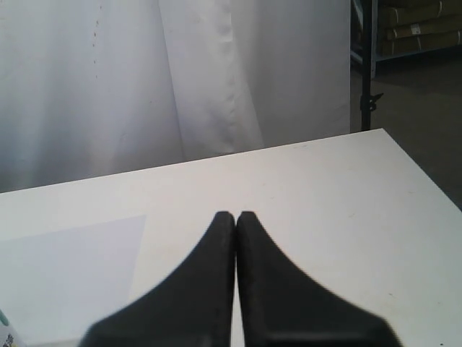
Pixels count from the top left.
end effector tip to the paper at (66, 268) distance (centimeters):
43.2
